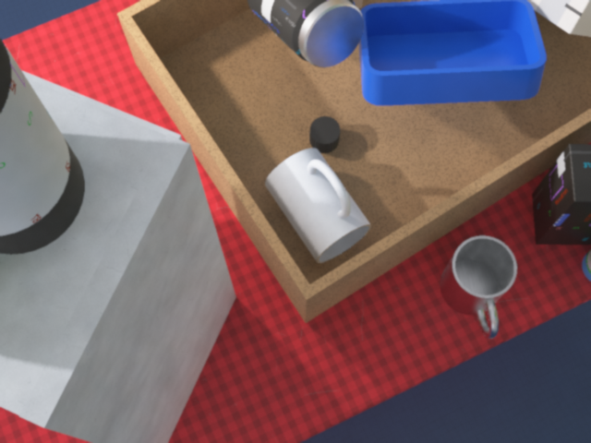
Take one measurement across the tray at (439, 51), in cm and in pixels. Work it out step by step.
Physical span ≈ 19.9 cm
Edge pixels: (360, 55), (543, 47)
Span in the image = √((543 − 360)² + (55 − 47)²) = 183 px
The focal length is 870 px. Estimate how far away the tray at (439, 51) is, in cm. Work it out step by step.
Distance from the camera = focal length × physical span / span in the image = 870 × 19.9 / 183 = 94.6 cm
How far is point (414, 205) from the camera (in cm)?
104.5
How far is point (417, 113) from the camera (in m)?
1.083
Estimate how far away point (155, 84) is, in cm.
103.8
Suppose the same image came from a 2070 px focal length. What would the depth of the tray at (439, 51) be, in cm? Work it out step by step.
Distance from the camera = focal length × physical span / span in the image = 2070 × 19.9 / 183 = 225.1 cm
